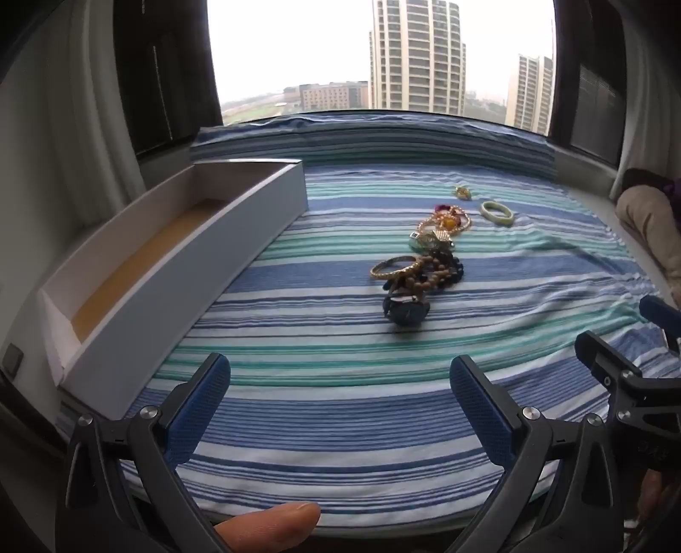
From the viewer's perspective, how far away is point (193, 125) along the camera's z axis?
69.0cm

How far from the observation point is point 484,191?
0.53m

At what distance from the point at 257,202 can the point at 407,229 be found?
24.6 centimetres

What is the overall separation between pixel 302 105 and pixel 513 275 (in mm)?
782

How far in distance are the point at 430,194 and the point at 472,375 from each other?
50.5 centimetres

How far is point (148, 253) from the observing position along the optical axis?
42.3 cm

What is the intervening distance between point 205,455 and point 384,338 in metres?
0.22

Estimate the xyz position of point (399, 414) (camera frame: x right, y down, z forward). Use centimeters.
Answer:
(5.6, 12.2, 21.6)

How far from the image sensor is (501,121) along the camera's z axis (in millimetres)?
695

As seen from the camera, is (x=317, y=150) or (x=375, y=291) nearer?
(x=375, y=291)

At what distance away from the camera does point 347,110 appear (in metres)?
0.68

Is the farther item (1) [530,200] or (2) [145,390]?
(1) [530,200]

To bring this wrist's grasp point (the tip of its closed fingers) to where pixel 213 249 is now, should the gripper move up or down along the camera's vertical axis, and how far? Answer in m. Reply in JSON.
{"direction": "up", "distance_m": 0.075}

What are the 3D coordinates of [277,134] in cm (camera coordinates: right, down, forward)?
(-16.6, -40.1, 62.3)

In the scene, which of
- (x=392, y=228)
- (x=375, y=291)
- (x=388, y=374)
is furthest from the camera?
(x=392, y=228)

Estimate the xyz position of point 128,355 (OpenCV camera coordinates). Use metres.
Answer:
(-0.226, 0.079, 0.208)

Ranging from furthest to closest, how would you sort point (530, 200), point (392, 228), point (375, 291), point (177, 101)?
point (177, 101) → point (530, 200) → point (392, 228) → point (375, 291)

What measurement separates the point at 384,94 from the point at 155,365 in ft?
2.99

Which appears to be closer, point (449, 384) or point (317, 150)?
point (449, 384)

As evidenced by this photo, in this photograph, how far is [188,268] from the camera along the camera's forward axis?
0.903 ft

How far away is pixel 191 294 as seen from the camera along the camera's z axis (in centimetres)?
28.7

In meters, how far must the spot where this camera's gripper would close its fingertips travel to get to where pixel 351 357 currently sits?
0.14

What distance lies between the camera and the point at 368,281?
1.125ft

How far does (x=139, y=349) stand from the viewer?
223mm

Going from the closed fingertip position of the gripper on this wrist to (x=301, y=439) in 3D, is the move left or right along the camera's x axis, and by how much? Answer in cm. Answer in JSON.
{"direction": "left", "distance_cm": 3.3}

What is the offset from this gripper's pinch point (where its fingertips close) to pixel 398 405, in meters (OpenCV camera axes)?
(0.057, 0.081, 0.092)

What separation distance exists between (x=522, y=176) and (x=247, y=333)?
0.85m
